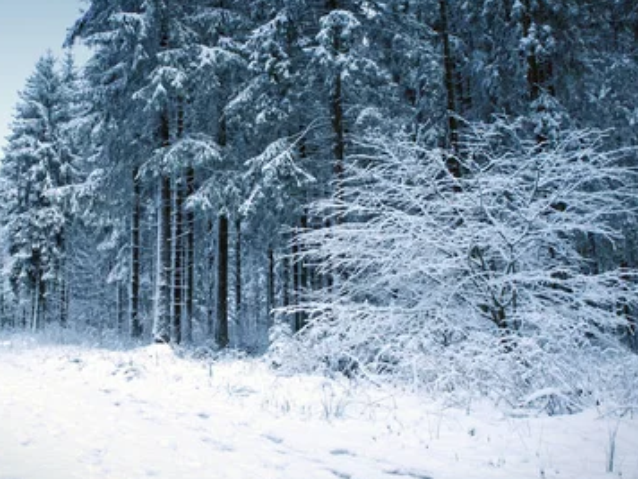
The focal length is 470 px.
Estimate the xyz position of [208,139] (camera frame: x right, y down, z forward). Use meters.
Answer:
(-3.11, -2.80, 12.72)

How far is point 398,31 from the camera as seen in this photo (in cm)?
1300

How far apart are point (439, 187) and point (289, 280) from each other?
36.2 feet

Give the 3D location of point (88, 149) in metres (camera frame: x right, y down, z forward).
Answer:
(-9.18, -3.57, 17.42)

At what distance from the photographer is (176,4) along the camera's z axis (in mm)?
12263

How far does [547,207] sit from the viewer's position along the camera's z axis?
654cm

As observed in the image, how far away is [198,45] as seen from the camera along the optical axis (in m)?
12.0

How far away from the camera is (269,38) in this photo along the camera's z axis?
444 inches

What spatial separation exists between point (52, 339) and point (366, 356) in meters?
12.8

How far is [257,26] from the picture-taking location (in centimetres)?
1343

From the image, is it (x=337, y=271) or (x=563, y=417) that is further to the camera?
(x=337, y=271)

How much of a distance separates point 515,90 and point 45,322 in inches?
936

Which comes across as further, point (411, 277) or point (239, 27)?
point (239, 27)

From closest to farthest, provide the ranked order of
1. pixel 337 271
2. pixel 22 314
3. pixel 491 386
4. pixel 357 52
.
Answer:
pixel 491 386 < pixel 337 271 < pixel 357 52 < pixel 22 314

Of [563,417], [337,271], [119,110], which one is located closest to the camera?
[563,417]

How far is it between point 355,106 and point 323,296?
6322 mm

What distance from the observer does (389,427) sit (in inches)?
183

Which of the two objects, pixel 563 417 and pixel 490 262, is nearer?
pixel 563 417

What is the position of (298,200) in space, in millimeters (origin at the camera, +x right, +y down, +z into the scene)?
(-651, -1104, 13179)

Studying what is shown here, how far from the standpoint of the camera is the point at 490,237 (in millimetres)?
6551

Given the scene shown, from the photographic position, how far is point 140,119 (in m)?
13.0

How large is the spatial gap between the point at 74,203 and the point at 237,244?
24.4 ft

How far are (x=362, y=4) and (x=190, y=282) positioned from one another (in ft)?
36.7
